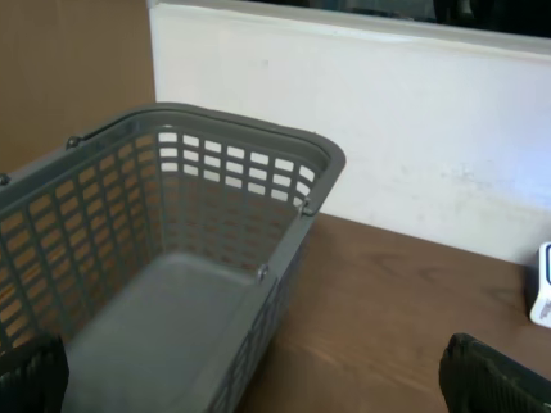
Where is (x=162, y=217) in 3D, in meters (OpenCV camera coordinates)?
(-0.174, 0.017, 0.633)

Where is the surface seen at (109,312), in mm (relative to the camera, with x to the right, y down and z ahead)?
(-234, 150, 573)

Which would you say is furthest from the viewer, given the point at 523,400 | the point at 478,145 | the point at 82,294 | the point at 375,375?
the point at 478,145

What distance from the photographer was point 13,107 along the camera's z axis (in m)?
0.550

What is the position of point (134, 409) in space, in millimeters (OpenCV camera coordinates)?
(-165, 237, 473)

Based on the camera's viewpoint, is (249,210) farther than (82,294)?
Yes

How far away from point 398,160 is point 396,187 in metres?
0.055

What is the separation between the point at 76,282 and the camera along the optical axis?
19.96 inches

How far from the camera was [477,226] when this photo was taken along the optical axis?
78.3 centimetres

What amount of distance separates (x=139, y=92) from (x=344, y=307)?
1.837ft

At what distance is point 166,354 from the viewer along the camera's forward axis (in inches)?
21.13

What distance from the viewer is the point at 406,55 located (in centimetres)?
68.5

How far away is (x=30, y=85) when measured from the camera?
0.567 meters

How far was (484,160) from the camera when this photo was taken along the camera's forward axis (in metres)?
0.721

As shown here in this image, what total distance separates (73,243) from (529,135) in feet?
2.268

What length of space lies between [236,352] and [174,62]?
0.716 m

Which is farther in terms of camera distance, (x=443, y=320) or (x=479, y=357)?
(x=443, y=320)

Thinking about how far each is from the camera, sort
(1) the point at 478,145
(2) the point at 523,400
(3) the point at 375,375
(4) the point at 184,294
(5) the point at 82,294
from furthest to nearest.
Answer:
(1) the point at 478,145 > (4) the point at 184,294 > (3) the point at 375,375 > (5) the point at 82,294 > (2) the point at 523,400

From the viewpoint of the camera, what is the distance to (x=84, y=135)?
468 millimetres

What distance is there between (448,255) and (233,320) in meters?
0.621

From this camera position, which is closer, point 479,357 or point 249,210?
point 479,357

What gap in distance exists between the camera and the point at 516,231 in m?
0.760

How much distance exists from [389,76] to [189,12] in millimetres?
388
